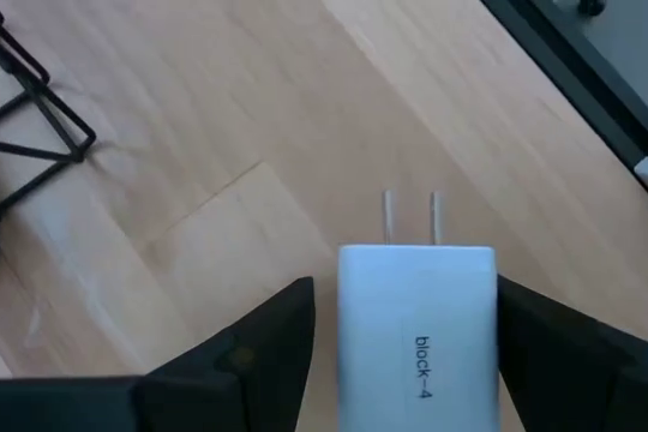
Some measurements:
sideways move to the white plug block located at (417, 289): 0.3 centimeters to the right
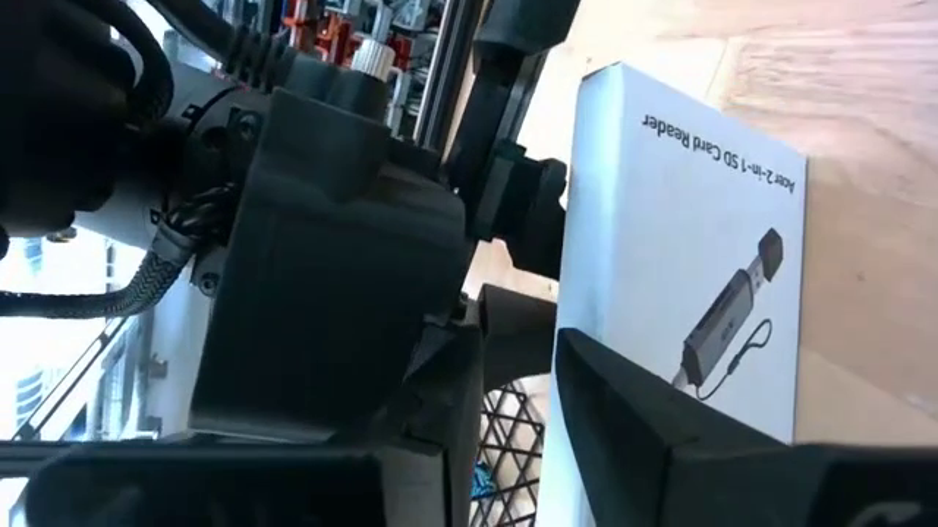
sideways move to the white box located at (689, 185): 4.8 centimeters to the right
